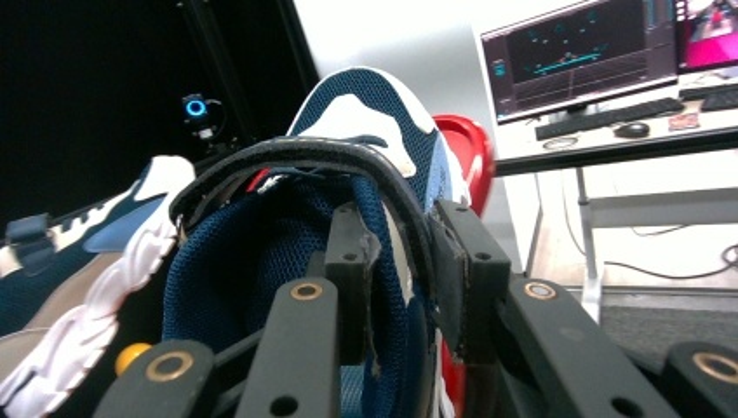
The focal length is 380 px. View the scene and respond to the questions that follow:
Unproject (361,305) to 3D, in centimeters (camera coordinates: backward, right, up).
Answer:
(-7.7, -0.1, -2.0)

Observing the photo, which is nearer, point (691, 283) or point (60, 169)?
point (60, 169)

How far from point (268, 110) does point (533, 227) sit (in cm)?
153.1

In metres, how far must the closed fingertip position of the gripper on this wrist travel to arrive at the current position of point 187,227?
0.063

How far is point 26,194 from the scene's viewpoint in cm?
94.8

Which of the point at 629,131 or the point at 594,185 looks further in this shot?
the point at 594,185

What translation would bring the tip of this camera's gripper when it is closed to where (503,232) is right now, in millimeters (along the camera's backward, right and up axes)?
(-1630, 619, -107)

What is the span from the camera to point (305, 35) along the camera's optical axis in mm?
1686

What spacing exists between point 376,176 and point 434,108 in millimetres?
1636

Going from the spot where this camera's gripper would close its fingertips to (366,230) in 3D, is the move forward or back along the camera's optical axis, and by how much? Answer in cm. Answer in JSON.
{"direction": "back", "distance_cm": 2.2}

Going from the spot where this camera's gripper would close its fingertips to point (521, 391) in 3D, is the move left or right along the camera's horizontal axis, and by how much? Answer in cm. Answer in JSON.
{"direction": "right", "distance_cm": 1.7}

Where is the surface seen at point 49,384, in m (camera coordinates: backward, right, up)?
(-0.253, -0.214, -0.119)

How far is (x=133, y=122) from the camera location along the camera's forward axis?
1.175 meters

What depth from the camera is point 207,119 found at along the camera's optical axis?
136.8cm

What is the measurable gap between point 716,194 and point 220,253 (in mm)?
1817

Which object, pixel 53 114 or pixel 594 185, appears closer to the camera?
pixel 53 114

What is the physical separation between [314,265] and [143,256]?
0.257 meters

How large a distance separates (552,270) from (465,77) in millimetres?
1031

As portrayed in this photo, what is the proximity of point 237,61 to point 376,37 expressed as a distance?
0.582m

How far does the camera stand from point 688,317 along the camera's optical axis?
4.500ft

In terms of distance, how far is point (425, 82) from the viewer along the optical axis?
1.615 m

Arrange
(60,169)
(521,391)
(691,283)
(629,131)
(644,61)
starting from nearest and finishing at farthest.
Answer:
(521,391) → (60,169) → (629,131) → (644,61) → (691,283)

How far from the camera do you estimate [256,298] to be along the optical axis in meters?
0.132

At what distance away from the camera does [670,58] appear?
1.295m

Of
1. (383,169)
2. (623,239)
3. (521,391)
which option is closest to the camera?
(521,391)

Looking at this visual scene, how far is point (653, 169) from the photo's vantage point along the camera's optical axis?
165.7 centimetres

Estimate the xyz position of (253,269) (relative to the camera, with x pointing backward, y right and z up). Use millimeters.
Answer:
(-131, -40, -21)
